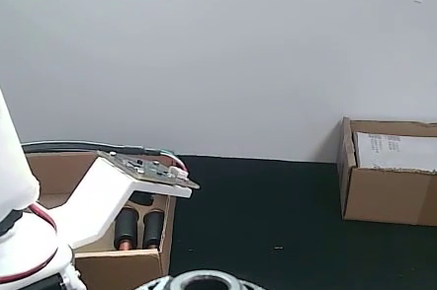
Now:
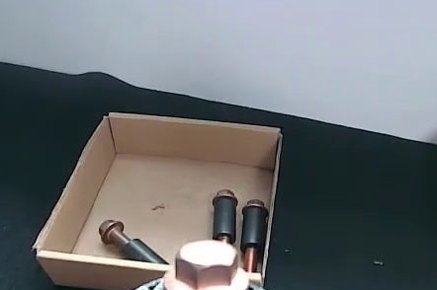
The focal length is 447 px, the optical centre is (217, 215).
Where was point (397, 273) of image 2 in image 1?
[296, 253]
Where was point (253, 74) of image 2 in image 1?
[148, 117]
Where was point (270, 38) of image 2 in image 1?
[158, 81]
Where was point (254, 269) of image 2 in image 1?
[156, 259]
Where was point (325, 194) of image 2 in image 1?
[225, 205]
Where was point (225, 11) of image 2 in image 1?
[115, 60]
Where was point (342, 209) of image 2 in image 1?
[241, 214]
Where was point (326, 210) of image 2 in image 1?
[227, 216]
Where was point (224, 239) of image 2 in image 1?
[125, 238]
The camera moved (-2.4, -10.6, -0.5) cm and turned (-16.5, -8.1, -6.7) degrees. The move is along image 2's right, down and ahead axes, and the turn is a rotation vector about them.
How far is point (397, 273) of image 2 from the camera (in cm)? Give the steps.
Same point in image 1: (296, 253)
Lens distortion: small
Without the rotation = (296, 253) rotated by (16.5, 8.1, 6.7) degrees = (368, 135)
Parallax in y = 135 - 273 = -138 px
Pixels from centre = 135 - 215 = -80 px
Depth = (focal length * move down - pixels from centre * move ahead) / parallax = (447 * (-10.6) - (-80) * (-0.5)) / (-138) = (-4738.2 - 40) / (-138) = -4778.2 / (-138) = 34.6 cm
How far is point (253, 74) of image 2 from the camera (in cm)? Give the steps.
Same point in image 1: (148, 117)
Lens distortion: small
Without the rotation = (148, 117) rotated by (16.5, 8.1, 6.7) degrees = (229, -34)
Parallax in y = -34 - 74 = -108 px
Pixels from centre = -34 - 215 = -249 px
Depth = (focal length * move down - pixels from centre * move ahead) / parallax = (447 * (-10.6) - (-249) * (-0.5)) / (-108) = (-4738.2 - 124.5) / (-108) = -4862.7 / (-108) = 45.0 cm
